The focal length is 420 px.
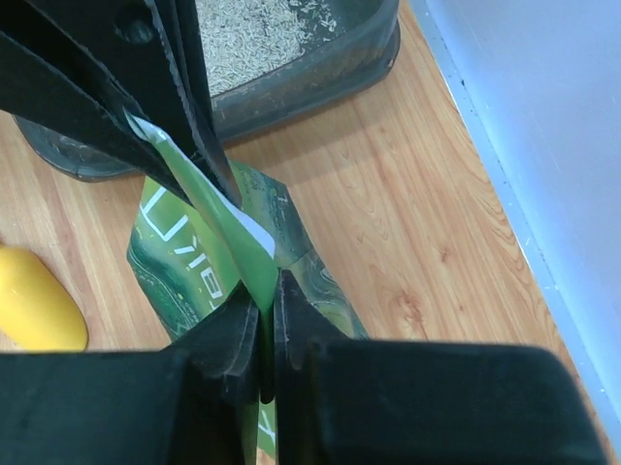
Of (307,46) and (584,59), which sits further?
(307,46)

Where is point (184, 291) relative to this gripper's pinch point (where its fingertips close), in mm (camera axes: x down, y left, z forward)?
(17, 51, 87)

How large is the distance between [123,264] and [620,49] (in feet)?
1.511

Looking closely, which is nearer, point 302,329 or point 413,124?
point 302,329

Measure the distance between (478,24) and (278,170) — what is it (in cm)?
27.5

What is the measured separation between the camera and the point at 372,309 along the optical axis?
1.401 ft

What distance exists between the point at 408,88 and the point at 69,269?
40.3 centimetres

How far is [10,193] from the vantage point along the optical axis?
0.355 metres

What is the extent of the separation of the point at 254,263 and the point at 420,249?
1.203 ft

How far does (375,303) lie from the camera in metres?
0.429

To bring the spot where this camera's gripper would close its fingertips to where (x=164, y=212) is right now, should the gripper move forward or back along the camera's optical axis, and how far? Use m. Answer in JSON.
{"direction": "forward", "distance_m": 0.056}

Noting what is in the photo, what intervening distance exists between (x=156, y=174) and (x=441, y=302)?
0.387 meters

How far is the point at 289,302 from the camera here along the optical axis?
10.8 centimetres

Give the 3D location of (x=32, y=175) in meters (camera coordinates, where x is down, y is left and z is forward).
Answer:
(-0.053, 0.261, 0.363)

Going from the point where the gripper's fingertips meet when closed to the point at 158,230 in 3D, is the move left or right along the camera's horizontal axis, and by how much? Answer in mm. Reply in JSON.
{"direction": "left", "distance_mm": 58}

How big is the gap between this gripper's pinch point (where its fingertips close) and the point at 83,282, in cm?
28.3

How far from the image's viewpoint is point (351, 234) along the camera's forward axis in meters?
0.435

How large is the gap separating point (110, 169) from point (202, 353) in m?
0.292

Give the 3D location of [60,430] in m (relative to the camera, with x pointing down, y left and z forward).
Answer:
(0.015, 0.019, 0.029)

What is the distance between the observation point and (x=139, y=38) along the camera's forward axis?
3.19 inches

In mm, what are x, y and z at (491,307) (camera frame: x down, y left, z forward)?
(79, -189, 461)

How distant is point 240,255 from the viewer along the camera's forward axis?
109 mm

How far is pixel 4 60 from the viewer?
2.75 inches

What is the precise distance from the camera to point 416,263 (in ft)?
1.469

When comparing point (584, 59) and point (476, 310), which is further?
point (476, 310)

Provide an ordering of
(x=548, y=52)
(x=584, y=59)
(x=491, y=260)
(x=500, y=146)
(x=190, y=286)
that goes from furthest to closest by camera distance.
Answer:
(x=500, y=146) > (x=491, y=260) > (x=548, y=52) > (x=584, y=59) > (x=190, y=286)

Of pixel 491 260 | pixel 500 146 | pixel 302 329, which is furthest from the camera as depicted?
pixel 500 146
